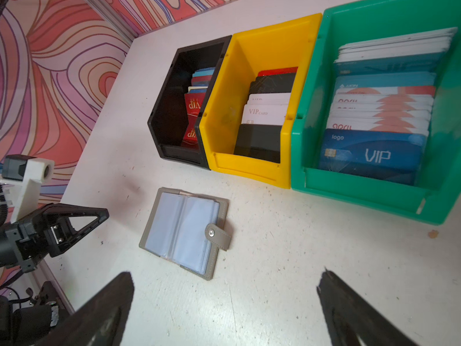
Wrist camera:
Input: The thin rectangular plastic credit cards at (371, 157) sits on which side of the fingers, left or right?
Output: right
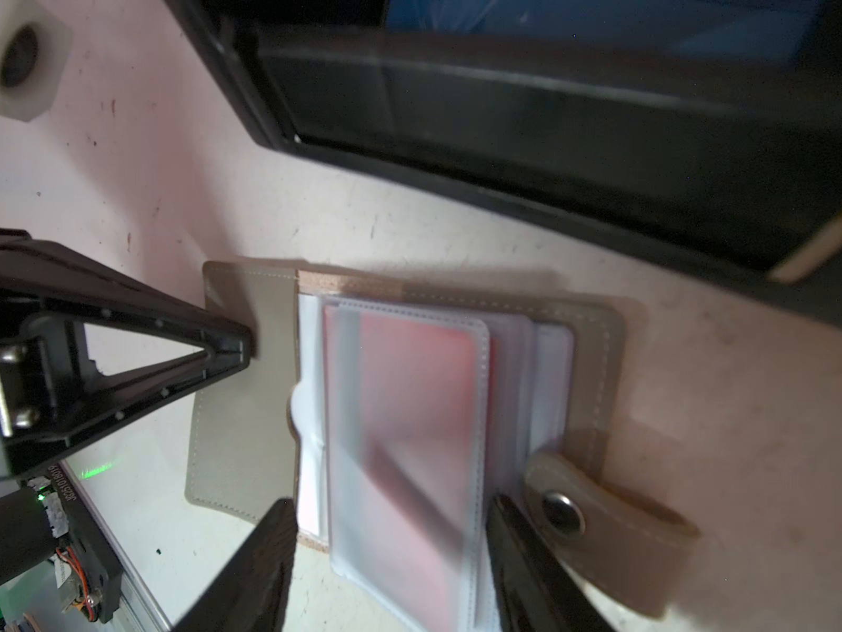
Input: The unfolded card holder at (238, 437) sits on which side of the fingers, left or right?
Output: left
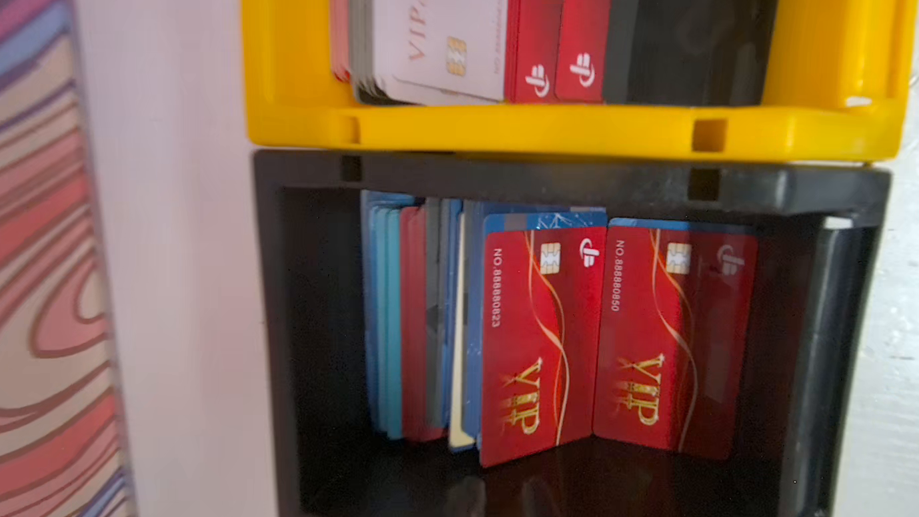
Input: The black bin at (550, 180) sits on which side of the fingers, left or right?
Output: right
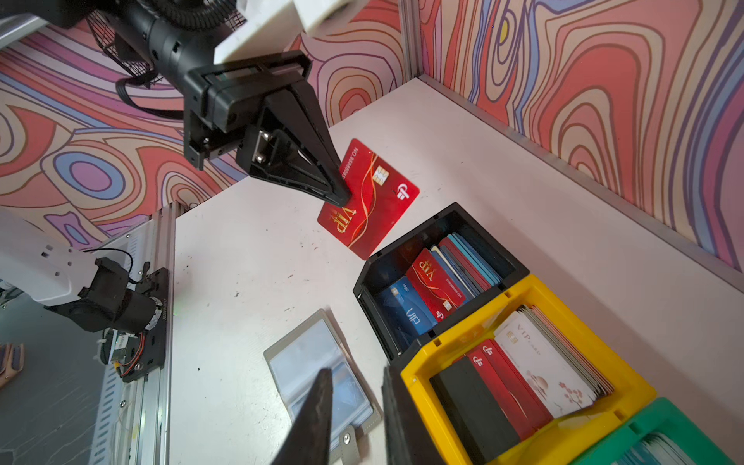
Input: The black bin at (488, 240) sits on which side of the fingers, left or right?
Output: right
